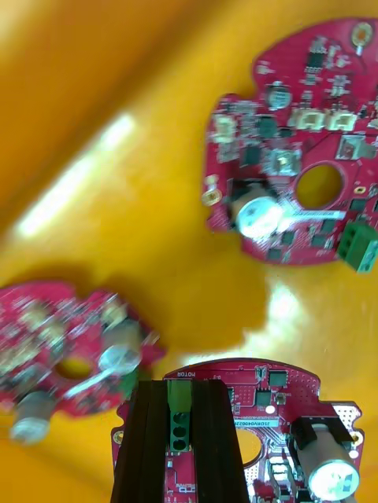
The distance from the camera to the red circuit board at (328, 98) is 10 centimetres.
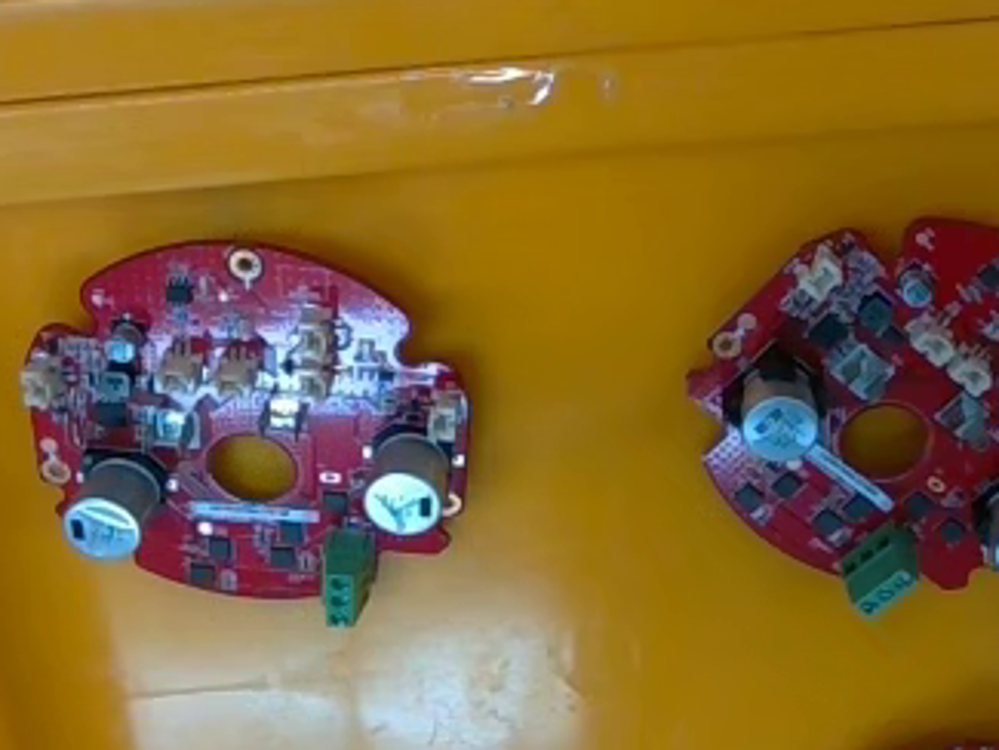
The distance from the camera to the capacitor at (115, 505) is 24 centimetres.
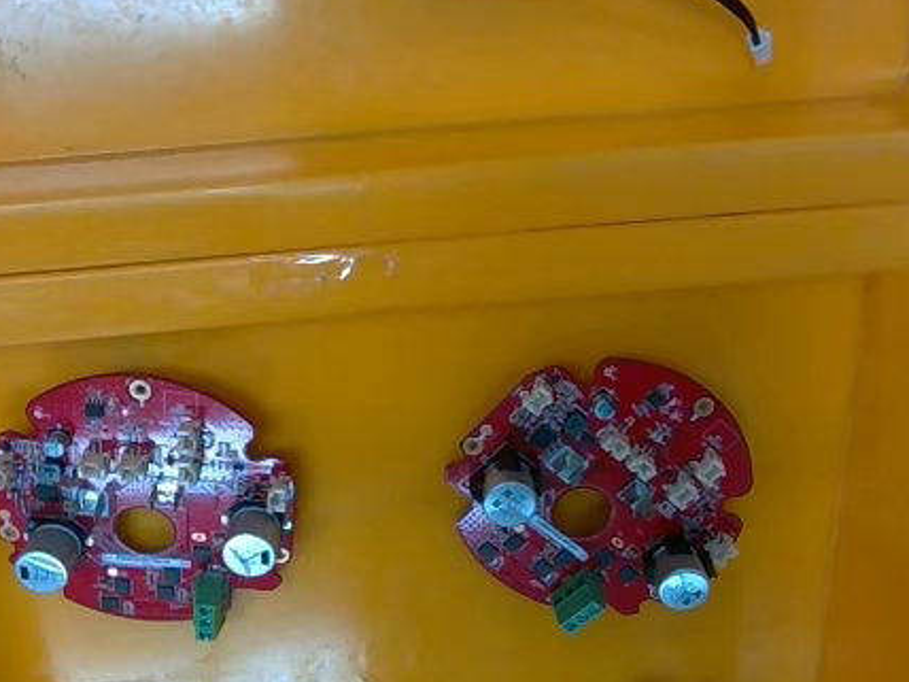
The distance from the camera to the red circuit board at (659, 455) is 25 centimetres.
